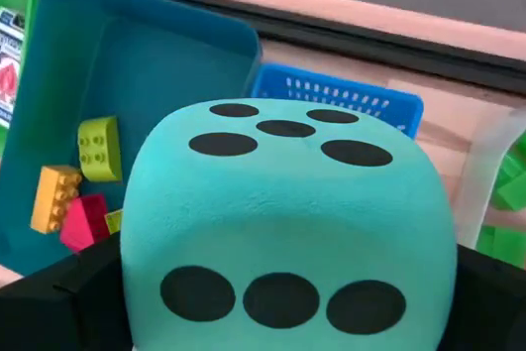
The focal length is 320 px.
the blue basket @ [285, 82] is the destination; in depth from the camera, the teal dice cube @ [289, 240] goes farther
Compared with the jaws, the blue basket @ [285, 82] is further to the right in the image.
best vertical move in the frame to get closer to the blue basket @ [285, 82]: up
